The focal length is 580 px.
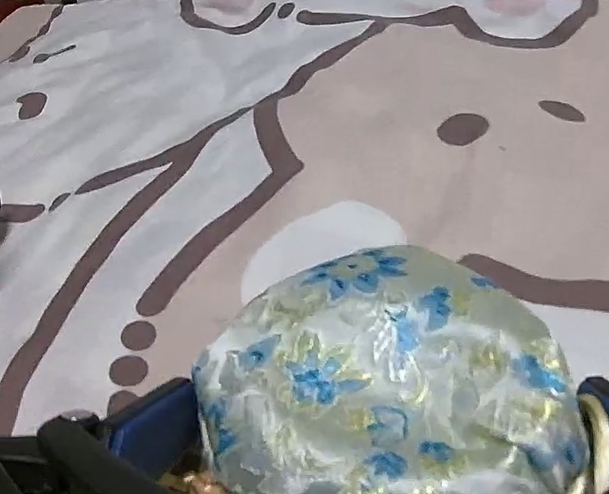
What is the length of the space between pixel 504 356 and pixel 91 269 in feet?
0.518

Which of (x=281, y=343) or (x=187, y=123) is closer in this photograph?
(x=281, y=343)

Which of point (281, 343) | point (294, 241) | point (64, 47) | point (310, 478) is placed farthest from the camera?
point (64, 47)

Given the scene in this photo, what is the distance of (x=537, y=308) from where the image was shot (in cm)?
16.4

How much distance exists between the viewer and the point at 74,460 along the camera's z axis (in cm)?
7.4

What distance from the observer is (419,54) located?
298 mm

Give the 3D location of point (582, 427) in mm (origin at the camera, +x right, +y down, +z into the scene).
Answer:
(57, 39, 108)

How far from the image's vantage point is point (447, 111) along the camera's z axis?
0.835ft

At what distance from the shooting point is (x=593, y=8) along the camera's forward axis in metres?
0.303

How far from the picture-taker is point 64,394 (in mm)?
170

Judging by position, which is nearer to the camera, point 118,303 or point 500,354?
point 500,354

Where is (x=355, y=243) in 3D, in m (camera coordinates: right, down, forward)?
(0.017, -0.001, 0.199)

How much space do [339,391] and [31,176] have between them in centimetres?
22.6

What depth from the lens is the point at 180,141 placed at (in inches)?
10.84

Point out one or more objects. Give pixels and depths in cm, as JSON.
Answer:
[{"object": "blue-flowered satin pouch", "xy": [381, 400], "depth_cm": 12.4}]

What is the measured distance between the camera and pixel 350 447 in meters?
0.118

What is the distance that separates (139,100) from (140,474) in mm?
285

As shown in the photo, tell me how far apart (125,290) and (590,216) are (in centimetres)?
16.9
